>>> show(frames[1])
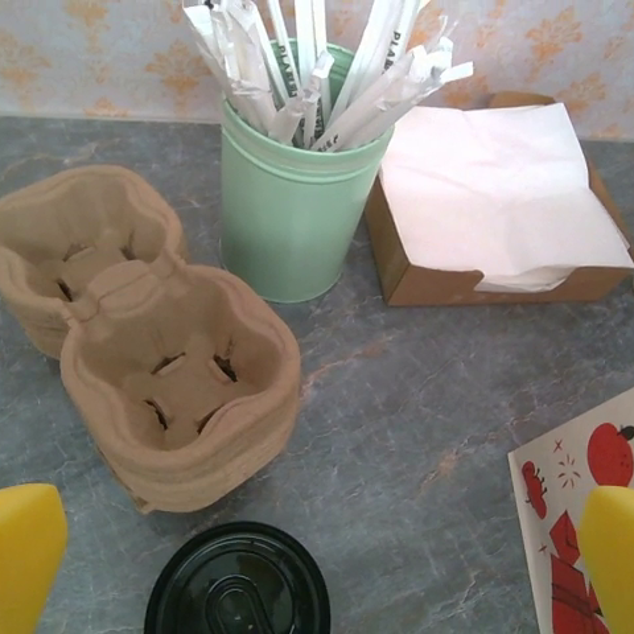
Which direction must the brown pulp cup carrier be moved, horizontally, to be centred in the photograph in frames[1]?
right
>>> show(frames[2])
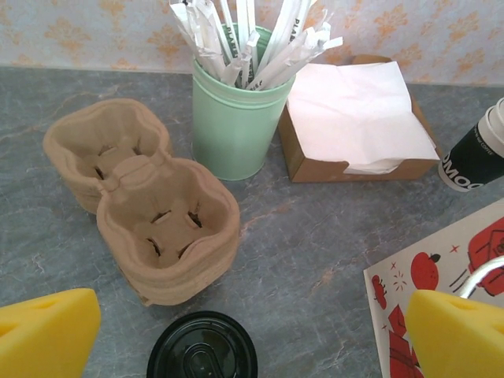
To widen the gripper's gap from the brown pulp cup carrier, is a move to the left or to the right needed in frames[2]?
right
